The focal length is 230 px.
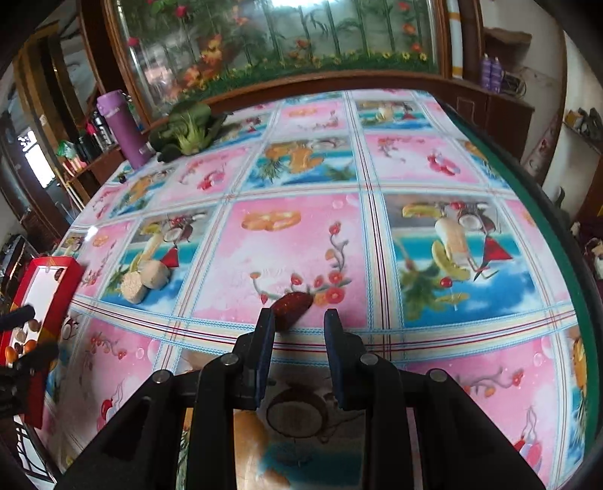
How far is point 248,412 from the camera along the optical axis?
0.347 ft

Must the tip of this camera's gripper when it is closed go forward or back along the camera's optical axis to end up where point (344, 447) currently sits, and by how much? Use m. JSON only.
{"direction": "back", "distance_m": 0.043}

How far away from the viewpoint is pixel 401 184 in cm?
20.5

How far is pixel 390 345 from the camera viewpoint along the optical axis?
4.63 inches

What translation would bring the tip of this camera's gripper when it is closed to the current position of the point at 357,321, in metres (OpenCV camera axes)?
(0.034, 0.003, 0.002)

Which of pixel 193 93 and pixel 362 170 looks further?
pixel 193 93

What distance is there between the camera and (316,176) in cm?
23.5

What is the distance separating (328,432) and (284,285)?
99mm

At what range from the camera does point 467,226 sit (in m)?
0.158

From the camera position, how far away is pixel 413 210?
18.0 centimetres

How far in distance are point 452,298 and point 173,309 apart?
20.2 centimetres

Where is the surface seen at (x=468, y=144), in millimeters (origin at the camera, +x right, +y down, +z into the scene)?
(251, -164, 246)

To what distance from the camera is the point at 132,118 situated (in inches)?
14.51

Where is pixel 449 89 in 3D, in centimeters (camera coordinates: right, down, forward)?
(79.4, -87.1, 78.6)

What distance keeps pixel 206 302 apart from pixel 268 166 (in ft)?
0.606

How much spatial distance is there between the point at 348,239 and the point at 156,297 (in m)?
0.167

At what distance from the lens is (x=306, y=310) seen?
142 mm

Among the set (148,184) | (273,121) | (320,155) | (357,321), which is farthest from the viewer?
(273,121)

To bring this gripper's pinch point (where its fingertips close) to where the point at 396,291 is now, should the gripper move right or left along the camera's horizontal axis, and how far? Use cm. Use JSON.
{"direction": "right", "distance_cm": 6.2}

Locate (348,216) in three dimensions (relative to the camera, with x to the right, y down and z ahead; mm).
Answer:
(42, -32, 189)

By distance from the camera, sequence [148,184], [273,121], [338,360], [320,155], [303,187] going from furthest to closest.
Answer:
[273,121] → [148,184] → [320,155] → [303,187] → [338,360]

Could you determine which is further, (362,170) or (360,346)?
(362,170)

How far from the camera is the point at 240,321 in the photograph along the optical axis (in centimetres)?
14.5

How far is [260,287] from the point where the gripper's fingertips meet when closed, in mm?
44

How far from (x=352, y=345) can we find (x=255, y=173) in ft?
0.765

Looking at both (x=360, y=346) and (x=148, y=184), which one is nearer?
(x=360, y=346)

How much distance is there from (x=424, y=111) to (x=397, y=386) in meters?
0.442
